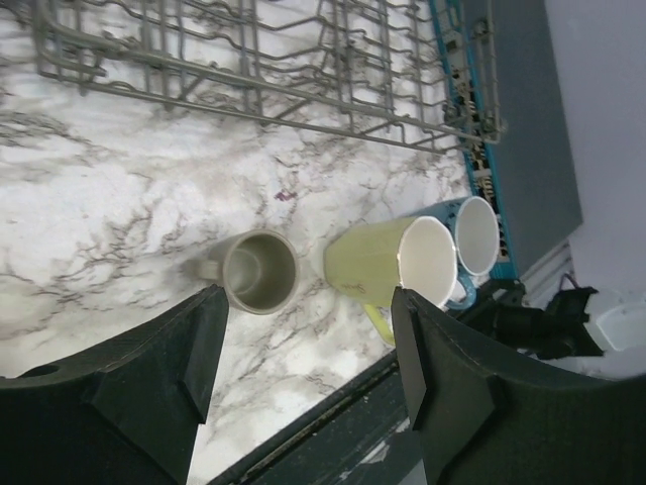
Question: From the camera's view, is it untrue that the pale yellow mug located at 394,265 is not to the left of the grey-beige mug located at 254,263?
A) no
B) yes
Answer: A)

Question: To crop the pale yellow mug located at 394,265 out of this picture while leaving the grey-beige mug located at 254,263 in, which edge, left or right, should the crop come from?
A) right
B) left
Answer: A)

